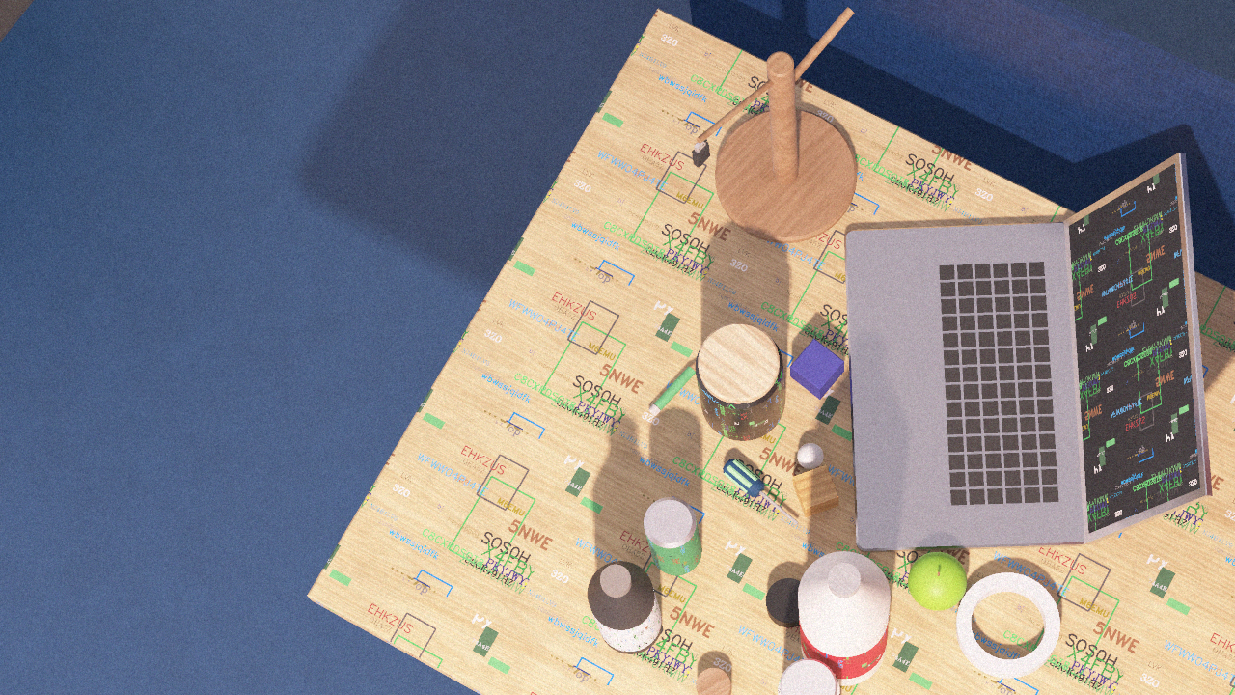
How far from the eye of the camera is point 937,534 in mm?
2901

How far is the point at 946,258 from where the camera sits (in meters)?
2.99

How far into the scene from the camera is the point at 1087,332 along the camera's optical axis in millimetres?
2922

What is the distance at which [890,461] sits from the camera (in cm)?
292.7

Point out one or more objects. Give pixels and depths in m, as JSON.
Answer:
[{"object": "screwdriver", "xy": [749, 483], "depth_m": 2.922}, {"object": "cube", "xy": [815, 490], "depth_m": 2.898}]

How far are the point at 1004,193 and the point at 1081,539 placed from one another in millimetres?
391

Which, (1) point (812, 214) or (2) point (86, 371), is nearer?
(1) point (812, 214)

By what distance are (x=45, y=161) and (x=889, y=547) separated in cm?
173.7

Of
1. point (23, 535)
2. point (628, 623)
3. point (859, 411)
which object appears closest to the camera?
point (628, 623)

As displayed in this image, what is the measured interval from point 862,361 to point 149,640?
137.0 centimetres

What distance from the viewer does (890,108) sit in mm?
3240

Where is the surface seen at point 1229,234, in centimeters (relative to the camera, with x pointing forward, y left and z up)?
(304.5, -66.6, 12.3)

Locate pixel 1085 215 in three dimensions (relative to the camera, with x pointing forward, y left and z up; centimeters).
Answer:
(295.1, -49.4, 13.9)

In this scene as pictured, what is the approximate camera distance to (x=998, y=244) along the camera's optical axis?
2.99 metres

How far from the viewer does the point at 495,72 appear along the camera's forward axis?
411.9 cm

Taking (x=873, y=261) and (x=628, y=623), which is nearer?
(x=628, y=623)

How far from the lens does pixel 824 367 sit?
9.624 ft

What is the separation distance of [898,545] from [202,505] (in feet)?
4.51
